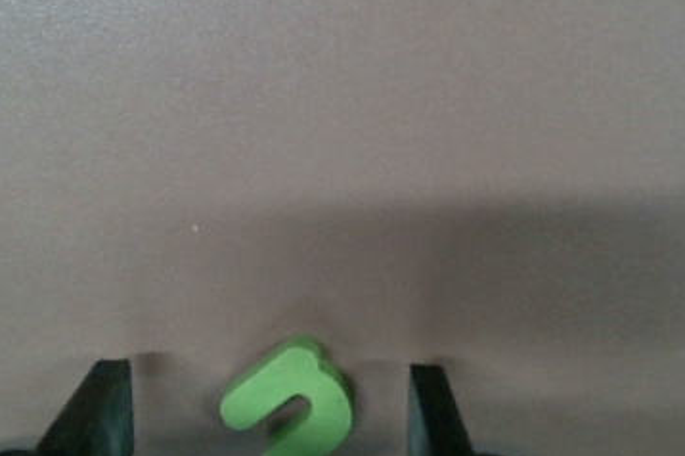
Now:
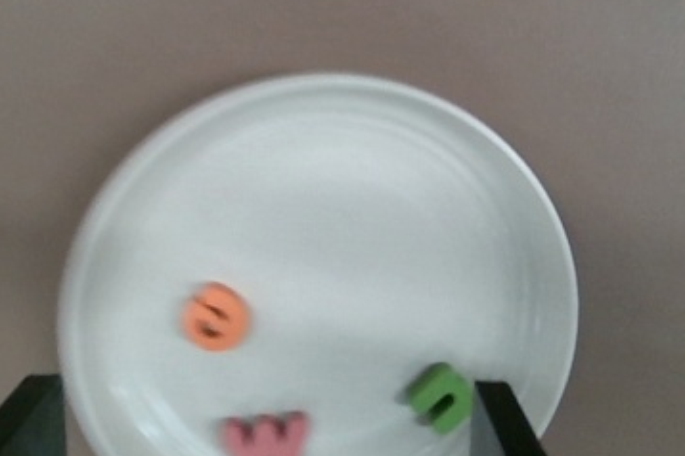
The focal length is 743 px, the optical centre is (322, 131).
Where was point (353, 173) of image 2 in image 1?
out of view
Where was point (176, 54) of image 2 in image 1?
out of view
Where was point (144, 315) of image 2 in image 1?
out of view
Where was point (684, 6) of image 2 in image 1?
out of view
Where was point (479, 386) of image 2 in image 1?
on the gripper
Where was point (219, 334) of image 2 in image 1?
out of view
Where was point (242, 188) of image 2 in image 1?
out of view
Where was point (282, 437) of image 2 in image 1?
out of view
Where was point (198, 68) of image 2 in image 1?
out of view
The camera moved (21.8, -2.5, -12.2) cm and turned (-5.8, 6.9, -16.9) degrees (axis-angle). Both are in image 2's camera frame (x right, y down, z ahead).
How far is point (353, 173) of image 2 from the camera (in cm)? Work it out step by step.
In image 1: out of view, so can't triangulate
Estimated depth ≈ 29.1 cm
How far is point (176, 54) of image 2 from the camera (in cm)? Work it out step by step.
In image 1: out of view, so can't triangulate
Estimated depth ≈ 28.9 cm
